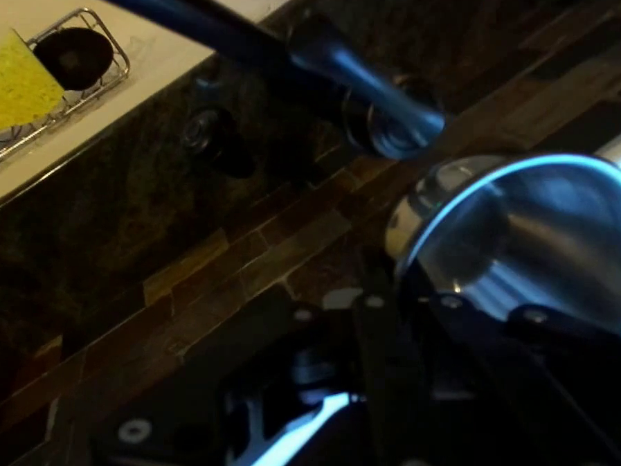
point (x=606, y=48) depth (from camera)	16.6 inches
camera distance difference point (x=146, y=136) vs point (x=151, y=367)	2.6 inches
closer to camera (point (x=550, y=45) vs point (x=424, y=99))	Point (x=424, y=99)
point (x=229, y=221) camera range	20.5 inches
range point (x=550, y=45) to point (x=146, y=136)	14.9 inches
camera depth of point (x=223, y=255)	18.7 inches
